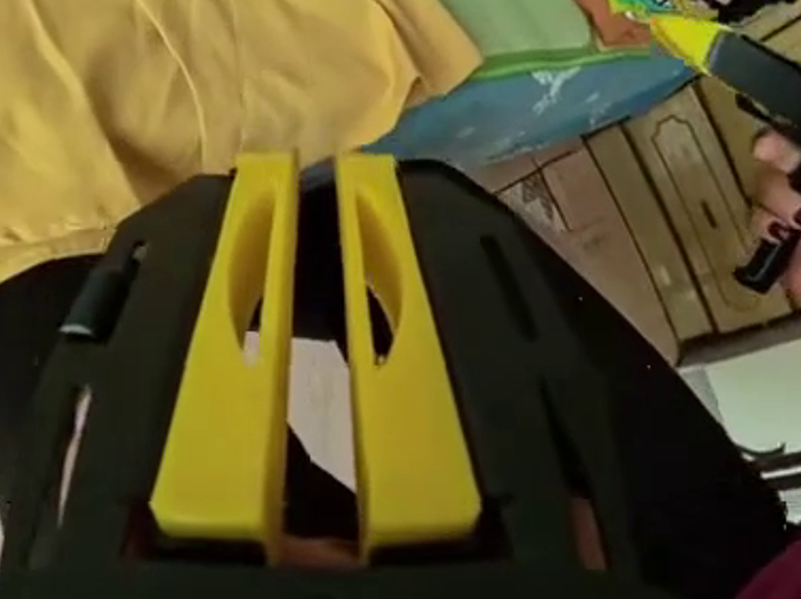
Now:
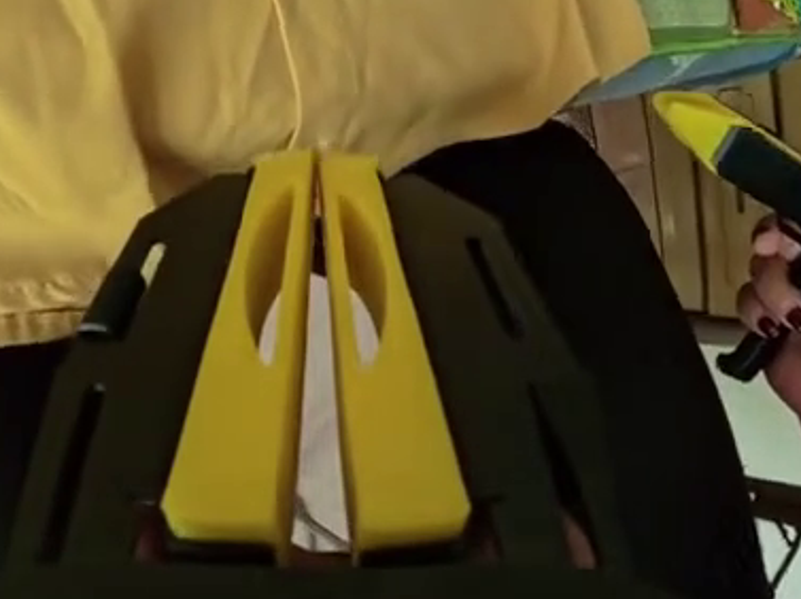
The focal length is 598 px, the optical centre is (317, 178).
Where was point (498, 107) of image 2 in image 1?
[362, 118]
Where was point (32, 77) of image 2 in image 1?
[42, 106]
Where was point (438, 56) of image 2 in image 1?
[297, 83]
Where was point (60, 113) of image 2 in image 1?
[59, 122]
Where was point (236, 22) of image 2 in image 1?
[156, 74]
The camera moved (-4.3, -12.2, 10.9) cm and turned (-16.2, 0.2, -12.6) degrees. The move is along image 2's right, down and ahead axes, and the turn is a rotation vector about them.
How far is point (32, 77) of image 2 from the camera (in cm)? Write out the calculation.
In image 1: (42, 106)
Lens distortion: too large to triangulate
Estimated depth ≈ 16.6 cm
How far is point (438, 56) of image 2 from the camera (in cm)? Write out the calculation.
In image 1: (297, 83)
Lens distortion: small
Without the rotation = (297, 83) rotated by (16.2, -0.2, 12.6) degrees = (336, -105)
Shift in y = -105 − 56 = -161 px
Pixels from centre = -105 − 178 = -283 px
Depth = (focal length × move down − pixels from centre × move ahead) ÷ shift = (598 × (-12.2) − (-283) × 10.9) ÷ (-161) = (-7295.6 − (-3084.7)) ÷ (-161) = -4210.9 ÷ (-161) = 26.2 cm
